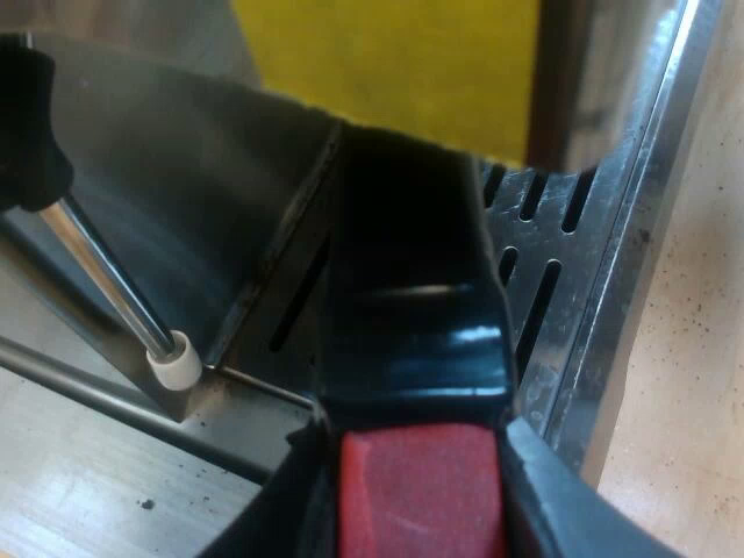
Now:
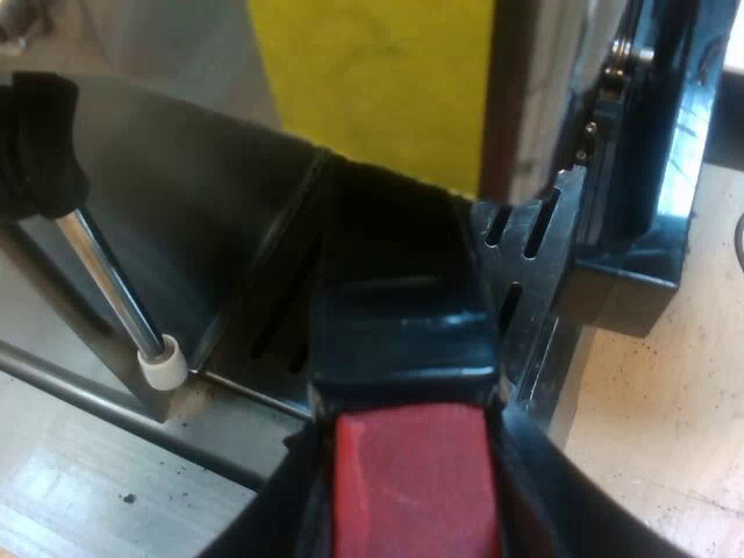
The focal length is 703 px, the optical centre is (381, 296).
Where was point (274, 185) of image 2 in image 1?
[289, 164]
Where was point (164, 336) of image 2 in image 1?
[173, 333]
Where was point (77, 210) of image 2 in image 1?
[62, 200]
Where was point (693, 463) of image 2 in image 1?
out of view
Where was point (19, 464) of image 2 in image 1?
[32, 470]
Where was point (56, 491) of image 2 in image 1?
[71, 498]
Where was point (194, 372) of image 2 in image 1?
[211, 368]
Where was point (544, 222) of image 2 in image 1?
[584, 191]
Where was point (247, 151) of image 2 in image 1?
[256, 129]
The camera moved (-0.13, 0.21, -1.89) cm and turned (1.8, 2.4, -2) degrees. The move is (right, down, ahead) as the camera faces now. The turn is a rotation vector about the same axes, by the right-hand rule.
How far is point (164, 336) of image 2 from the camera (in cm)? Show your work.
Same point in image 1: (173, 333)
Lens distortion: small
Corrected for the turn = (173, 333) rotated by (-1.8, -2.4, 2) degrees = (139, 348)
Shift in x = 139 − 164 = -25 px
Pixels from centre = 139 − 381 = -242 px
Depth = (focal length × move right − pixels from centre × move ahead) / shift = (703 × (-0.13) − (-242) × (-1.89)) / (-25) = (-91.39 − 457.38) / (-25) = -548.77 / (-25) = 22.0 cm
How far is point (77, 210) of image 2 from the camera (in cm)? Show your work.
Same point in image 1: (62, 200)
Lens distortion: small
Corrected for the turn = (62, 200) rotated by (-1.8, -2.4, 2) degrees = (30, 209)
Shift in x = 30 − 77 = -47 px
Pixels from centre = 30 − 381 = -351 px
Depth = (focal length × move right − pixels from centre × move ahead) / shift = (703 × (-0.13) − (-351) × (-1.89)) / (-47) = (-91.39 − 663.39) / (-47) = -754.78 / (-47) = 16.1 cm
